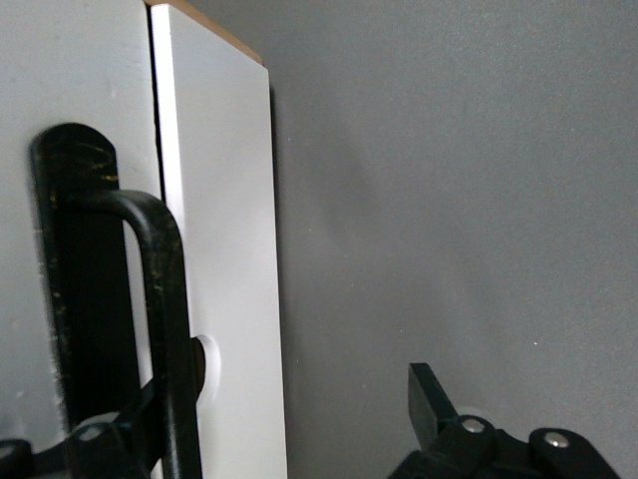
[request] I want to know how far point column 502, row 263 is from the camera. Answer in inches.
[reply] Approx. 9.5 inches
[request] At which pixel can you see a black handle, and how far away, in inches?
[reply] column 159, row 319, 4.8 inches
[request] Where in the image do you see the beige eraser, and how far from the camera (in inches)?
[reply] Not visible
